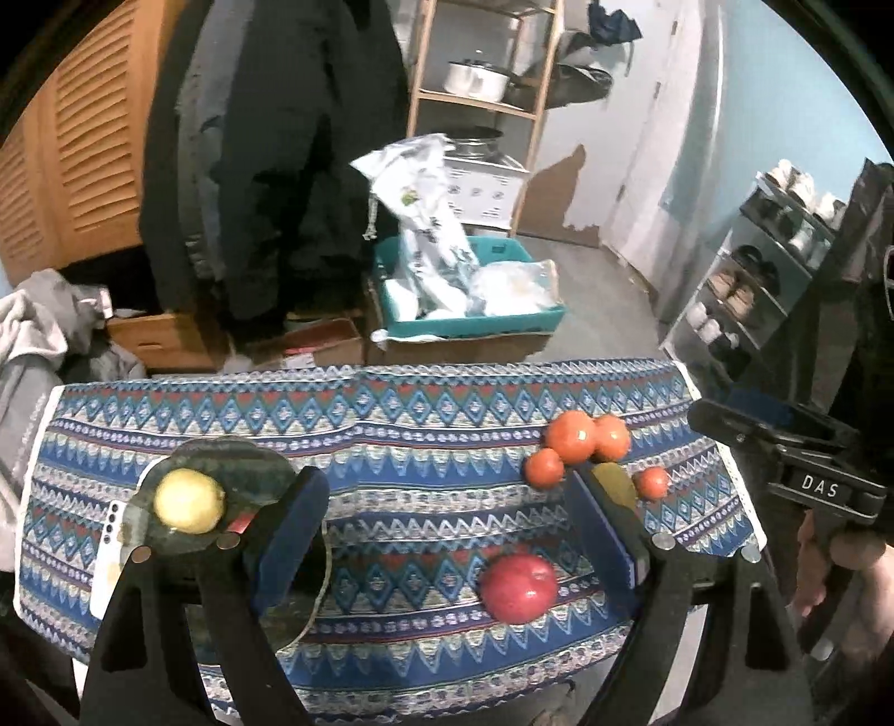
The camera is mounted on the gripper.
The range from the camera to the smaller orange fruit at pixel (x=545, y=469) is 14.4 inches.
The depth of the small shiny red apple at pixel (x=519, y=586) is 9.8 inches.
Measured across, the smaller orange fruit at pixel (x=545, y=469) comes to 1.8 inches.
